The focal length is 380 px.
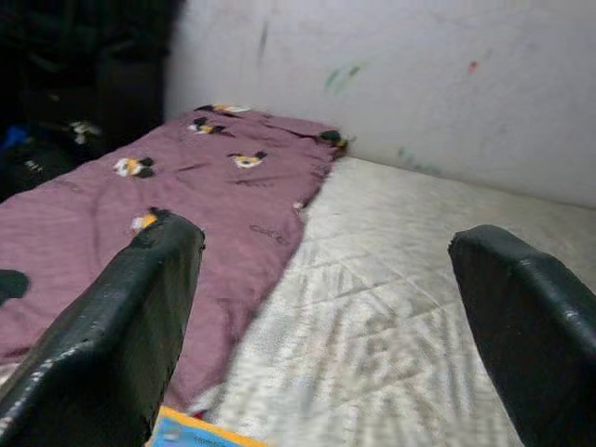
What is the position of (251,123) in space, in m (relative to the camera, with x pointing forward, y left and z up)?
(1.359, 0.164, 0.341)

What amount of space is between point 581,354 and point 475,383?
0.605 m

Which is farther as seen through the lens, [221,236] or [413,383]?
[221,236]

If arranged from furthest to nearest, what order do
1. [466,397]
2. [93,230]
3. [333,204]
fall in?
[333,204]
[93,230]
[466,397]

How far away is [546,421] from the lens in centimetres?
6.7

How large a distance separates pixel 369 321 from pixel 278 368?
192 mm

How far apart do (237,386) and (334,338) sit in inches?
6.97

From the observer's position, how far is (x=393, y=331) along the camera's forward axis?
0.645 meters

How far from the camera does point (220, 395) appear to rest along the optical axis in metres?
0.487

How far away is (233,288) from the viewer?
63.6 centimetres

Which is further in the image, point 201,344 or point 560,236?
point 560,236

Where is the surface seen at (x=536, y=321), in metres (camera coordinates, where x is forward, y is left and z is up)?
(0.068, -0.043, -0.018)

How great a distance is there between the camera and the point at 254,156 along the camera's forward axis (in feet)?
3.847

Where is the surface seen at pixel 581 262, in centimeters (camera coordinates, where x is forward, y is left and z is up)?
(96.3, -72.1, -11.0)

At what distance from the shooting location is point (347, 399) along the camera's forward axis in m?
0.515

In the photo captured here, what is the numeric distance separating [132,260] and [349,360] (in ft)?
1.822

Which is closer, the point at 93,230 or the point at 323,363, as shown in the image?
the point at 323,363

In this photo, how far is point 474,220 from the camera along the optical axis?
109.3cm

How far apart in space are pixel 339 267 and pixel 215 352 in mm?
348

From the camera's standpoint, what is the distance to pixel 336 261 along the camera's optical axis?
80.4cm

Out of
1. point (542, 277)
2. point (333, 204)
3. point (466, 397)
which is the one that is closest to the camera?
point (542, 277)

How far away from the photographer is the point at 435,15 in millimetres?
1200

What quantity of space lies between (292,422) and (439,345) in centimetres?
29.3
